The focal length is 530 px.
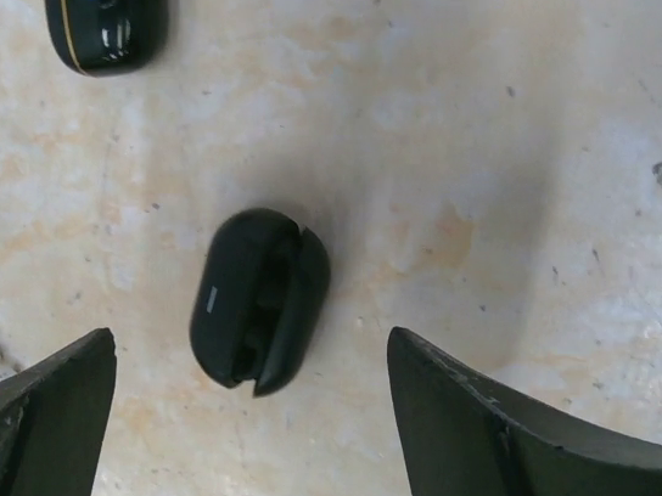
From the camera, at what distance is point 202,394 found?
0.710ft

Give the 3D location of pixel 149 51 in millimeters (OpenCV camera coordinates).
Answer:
(-64, -69, 181)

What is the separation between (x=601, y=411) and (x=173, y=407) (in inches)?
6.38

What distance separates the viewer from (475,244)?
170 millimetres

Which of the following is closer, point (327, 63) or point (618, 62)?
point (618, 62)

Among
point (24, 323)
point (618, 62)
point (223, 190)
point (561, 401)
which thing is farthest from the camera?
point (24, 323)

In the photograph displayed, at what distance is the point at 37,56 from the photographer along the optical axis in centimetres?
21.0

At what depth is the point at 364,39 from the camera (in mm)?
168

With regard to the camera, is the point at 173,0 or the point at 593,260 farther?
the point at 173,0

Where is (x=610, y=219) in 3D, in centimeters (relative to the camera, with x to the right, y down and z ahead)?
(7.7, -0.8, 15.7)

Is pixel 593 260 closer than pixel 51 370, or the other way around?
pixel 51 370

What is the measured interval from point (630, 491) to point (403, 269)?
12.5 cm

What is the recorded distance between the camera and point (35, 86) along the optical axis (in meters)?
0.213

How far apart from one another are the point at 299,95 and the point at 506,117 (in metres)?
0.065

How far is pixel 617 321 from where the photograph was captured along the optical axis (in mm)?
161

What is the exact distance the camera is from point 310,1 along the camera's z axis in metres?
0.171

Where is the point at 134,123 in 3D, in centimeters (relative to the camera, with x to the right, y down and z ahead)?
(-7.8, -4.9, 20.1)

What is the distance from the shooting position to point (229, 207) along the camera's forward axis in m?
0.195

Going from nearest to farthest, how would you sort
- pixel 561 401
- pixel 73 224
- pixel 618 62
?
pixel 618 62 → pixel 561 401 → pixel 73 224

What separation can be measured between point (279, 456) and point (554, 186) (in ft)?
0.465

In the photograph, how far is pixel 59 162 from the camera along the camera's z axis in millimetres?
218

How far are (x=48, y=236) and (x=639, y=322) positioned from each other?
0.229m

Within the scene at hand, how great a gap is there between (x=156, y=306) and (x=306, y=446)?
0.084 m
